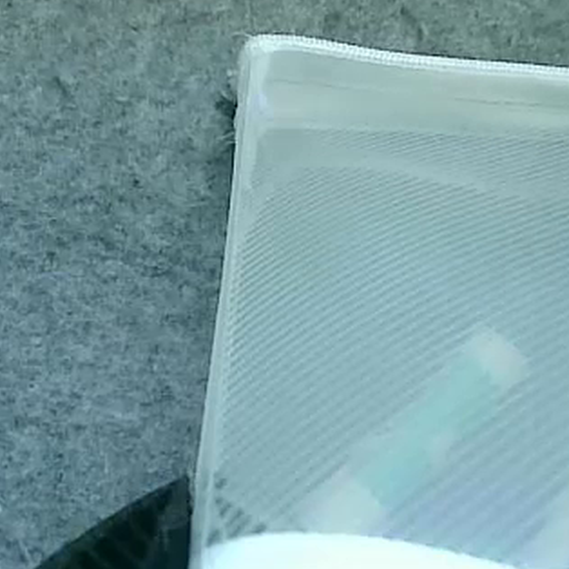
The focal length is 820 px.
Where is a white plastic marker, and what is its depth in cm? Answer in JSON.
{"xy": [394, 457], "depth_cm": 23.6}
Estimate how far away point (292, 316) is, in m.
0.247
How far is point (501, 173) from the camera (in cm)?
25.7
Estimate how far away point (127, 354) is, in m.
0.251
